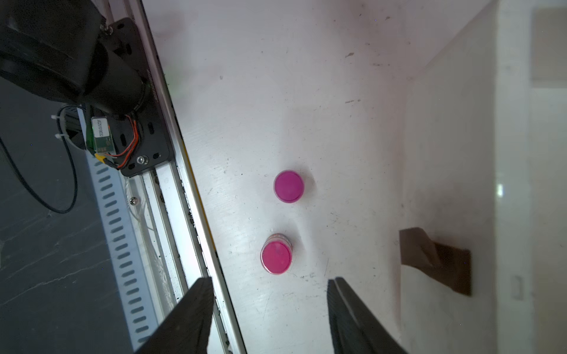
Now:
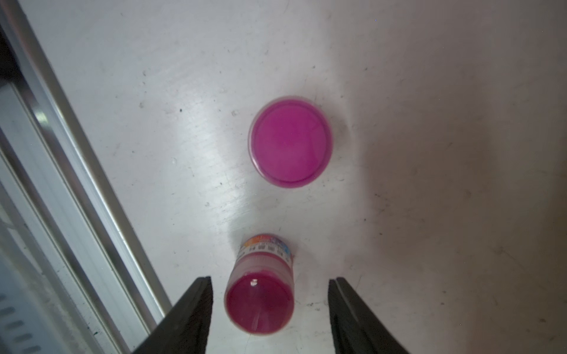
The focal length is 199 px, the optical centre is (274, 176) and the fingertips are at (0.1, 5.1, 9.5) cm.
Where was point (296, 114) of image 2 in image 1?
[291, 175]
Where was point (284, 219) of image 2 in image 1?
[288, 225]
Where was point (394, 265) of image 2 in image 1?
[345, 252]
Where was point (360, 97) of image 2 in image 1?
[319, 169]
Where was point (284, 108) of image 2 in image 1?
[286, 173]
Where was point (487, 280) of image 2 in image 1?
[394, 260]
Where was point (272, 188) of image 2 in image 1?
[281, 209]
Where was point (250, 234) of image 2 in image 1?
[271, 234]
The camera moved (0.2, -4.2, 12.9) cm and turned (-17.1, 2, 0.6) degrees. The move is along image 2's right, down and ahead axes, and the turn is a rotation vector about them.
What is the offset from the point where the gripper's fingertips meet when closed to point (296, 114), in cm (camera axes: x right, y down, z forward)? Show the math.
Match in image 1: (291, 175)
Lens distortion: small
Without the rotation = (291, 175) rotated by (17.1, -2, -0.6) degrees = (284, 114)
Disparity in x = 284 − 296 = -12 px
Pixels from centre = 284 − 274 = 10 px
Depth = (focal length × move right − pixels from centre × move ahead) ÷ disparity = (199 × 0.2 − 10 × 12.9) ÷ (-12) = (39.8 − 129) ÷ (-12) = -89.2 ÷ (-12) = 7.4 cm
Right of the camera = (x − centre x) × depth ÷ focal length = (296 − 274) × 7.4 ÷ 199 = 0.8 cm
Down from the camera = (y − centre y) × depth ÷ focal length = (114 − 176) × 7.4 ÷ 199 = -2.3 cm
From the fingertips = (right, down, depth) − fingertips = (0.8, -2.3, 7.4) − (0.1, 5.1, 9.5) = (0.7, -7.4, -2.1) cm
Between the fingers? no
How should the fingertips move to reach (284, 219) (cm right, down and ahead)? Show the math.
Match in image 1: (288, 225)
Lens distortion: small
Without the rotation = (288, 225) rotated by (17.1, -2, -0.6) degrees = (281, 164)
Disparity in y = 164 − 219 = -55 px
Pixels from centre = 164 − 176 = -12 px
Depth = (focal length × move down − pixels from centre × move ahead) ÷ disparity = (199 × (-4.2) − (-12) × 12.9) ÷ (-55) = (-835.8 − (-154.8)) ÷ (-55) = -681 ÷ (-55) = 12.4 cm
Right of the camera ≈ 0.7 cm
Down from the camera ≈ 2.5 cm
From the fingertips = (right, down, depth) − fingertips = (0.7, 2.5, 12.4) − (0.1, 5.1, 9.5) = (0.6, -2.6, 2.9) cm
Between the fingers? no
